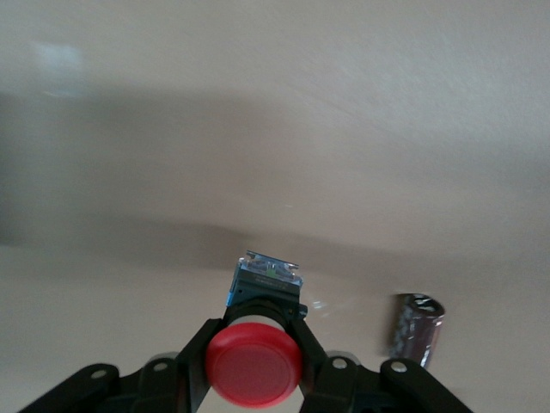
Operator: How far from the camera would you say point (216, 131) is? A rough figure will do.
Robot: Approx. 22 cm
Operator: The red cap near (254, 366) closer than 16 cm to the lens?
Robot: Yes
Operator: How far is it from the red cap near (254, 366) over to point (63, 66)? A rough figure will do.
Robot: Approx. 21 cm
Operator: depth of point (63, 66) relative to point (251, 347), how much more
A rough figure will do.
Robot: Approx. 9 cm
